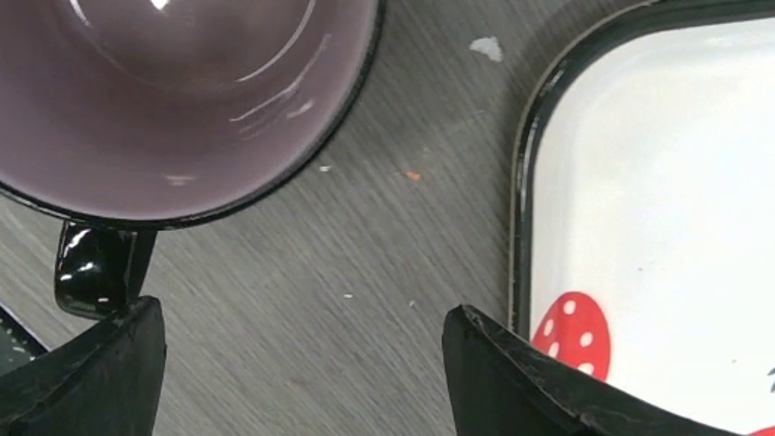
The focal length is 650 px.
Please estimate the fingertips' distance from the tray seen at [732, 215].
Approximately 16.4 cm
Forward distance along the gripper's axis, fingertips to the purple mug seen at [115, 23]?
Approximately 8.6 cm
